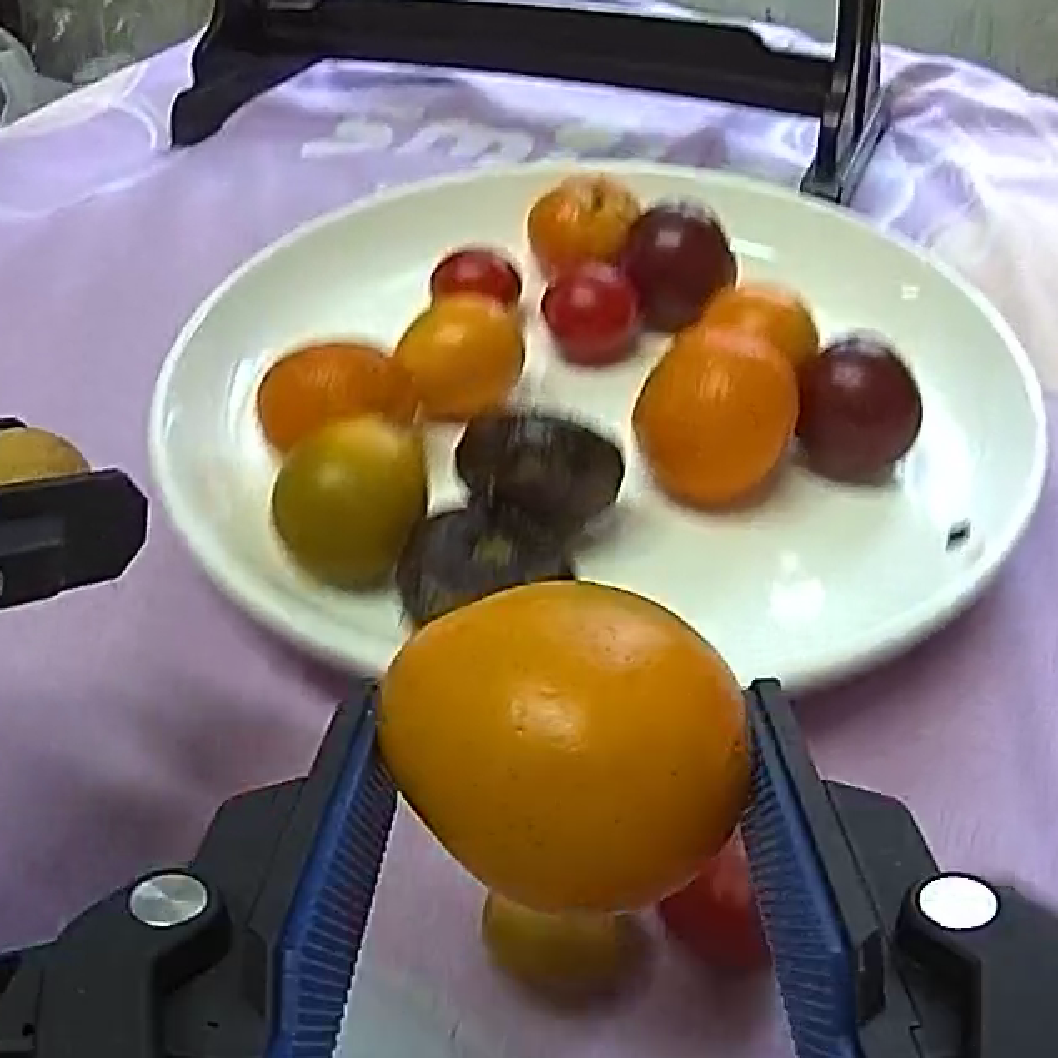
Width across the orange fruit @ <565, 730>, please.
Around 3.4 centimeters across.

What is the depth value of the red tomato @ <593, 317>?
Somewhere near 32.0 centimeters.

